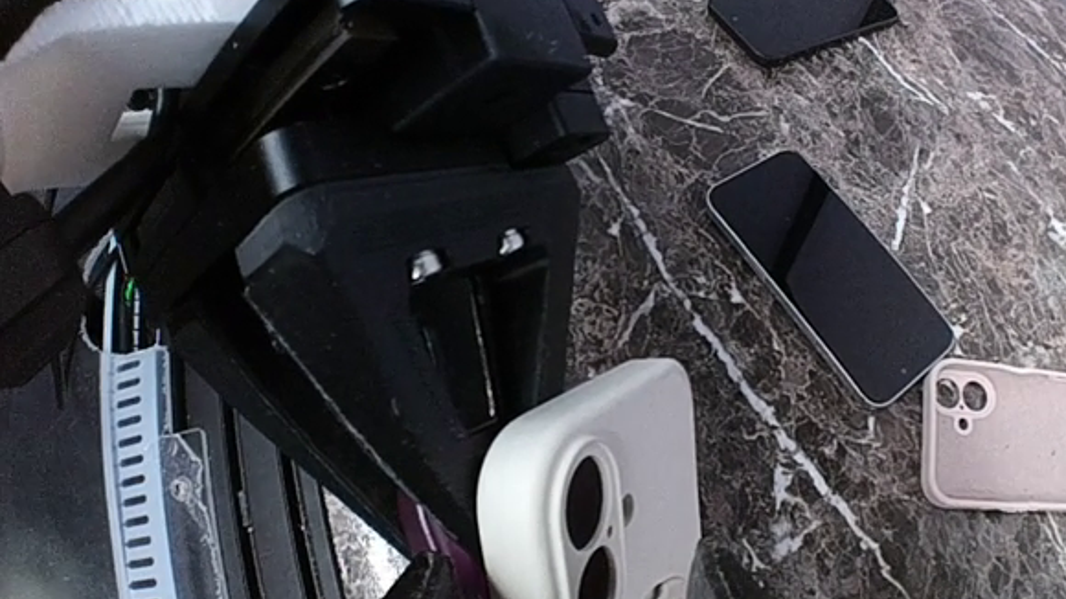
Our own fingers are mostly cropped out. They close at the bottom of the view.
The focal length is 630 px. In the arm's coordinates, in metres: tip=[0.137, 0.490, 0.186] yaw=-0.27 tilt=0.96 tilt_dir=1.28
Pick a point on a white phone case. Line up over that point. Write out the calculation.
White phone case: at (590, 576)
Where the gripper would land: (573, 580)
Error right in the picture ≈ 0.003 m
Error up in the picture ≈ 0.001 m
Picture right, in the arm's axes = (cos(yaw), sin(yaw)) = (cos(-0.27), sin(-0.27)) = (0.964, -0.267)
Picture up, in the arm's axes = (-sin(yaw), cos(yaw)) = (0.267, 0.964)
Move = error right * picture right + error up * picture up = 0.003 * (0.964, -0.267) + 0.001 * (0.267, 0.964) = (0.003, 0.000) m
New position = tip + move = (0.137, 0.490) + (0.003, 0.000) = (0.140, 0.490) m
Length of the move = sqrt(0.003^2 + 0.000^2) = 0.003 m
Lined up already (within 0.02 m)? 0.003 < 0.02, so yes
